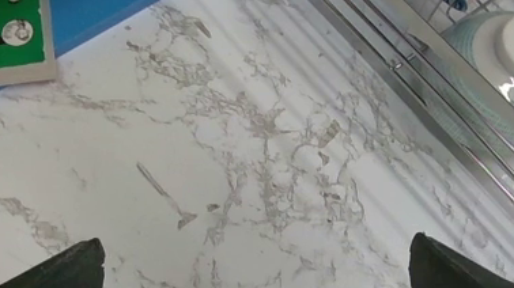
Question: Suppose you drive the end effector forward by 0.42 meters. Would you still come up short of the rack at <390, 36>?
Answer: no

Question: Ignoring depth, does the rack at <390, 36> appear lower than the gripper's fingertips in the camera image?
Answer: no

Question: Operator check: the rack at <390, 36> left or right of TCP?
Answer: right

